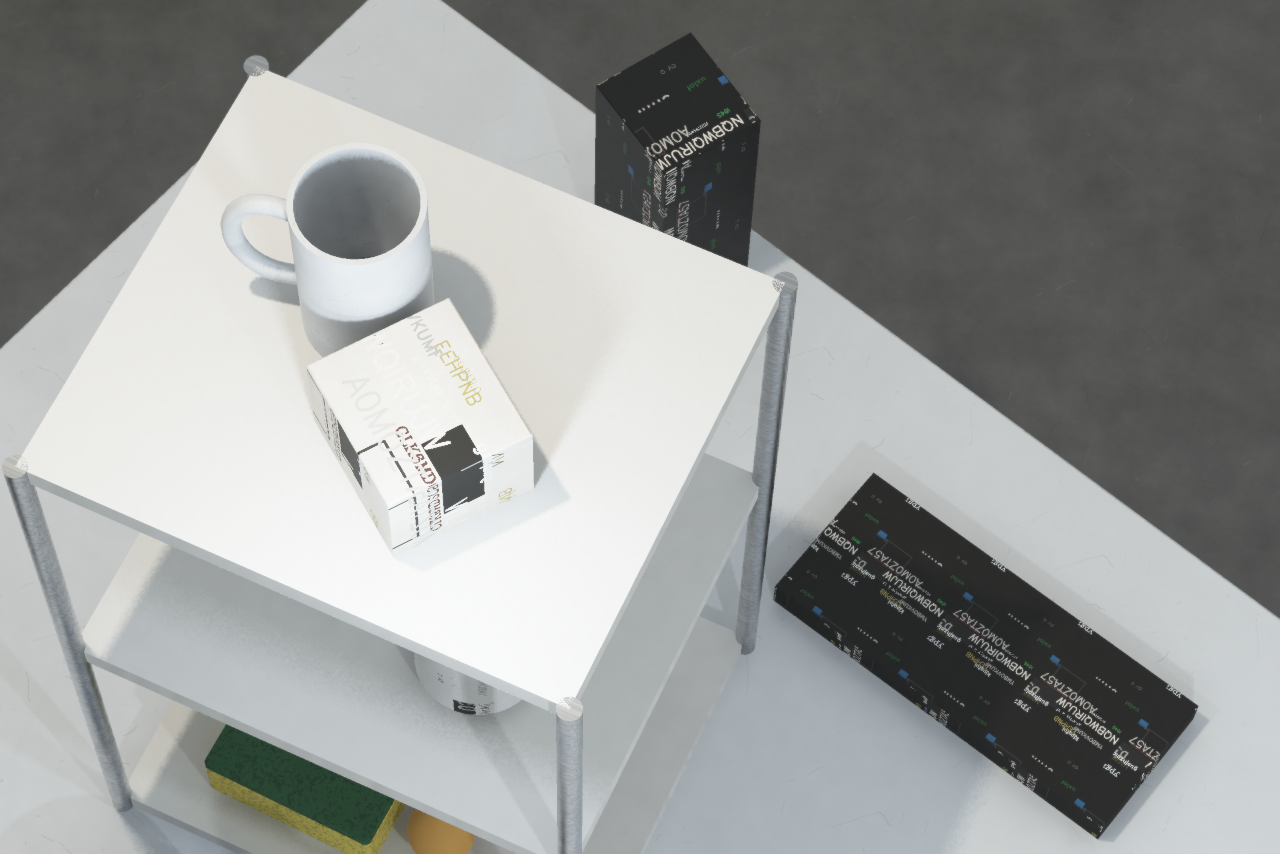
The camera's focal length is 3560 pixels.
- Range to point <163, 73>?
- Approximately 3.08 m.
- Depth-wise, which is further back, point <340, 467> or point <745, 816>?
- Point <745, 816>.
- which is deeper point <809, 552> or point <387, 584>
- Point <809, 552>.
- Distance of the mug @ <346, 223> from the lens?
- Approximately 1.73 m.
- The box @ <421, 427>: less than 1.3 m from camera?
- No.
- I'm trying to tell which is farther from the camera, point <162, 17> or point <984, 665>.
- Point <162, 17>.
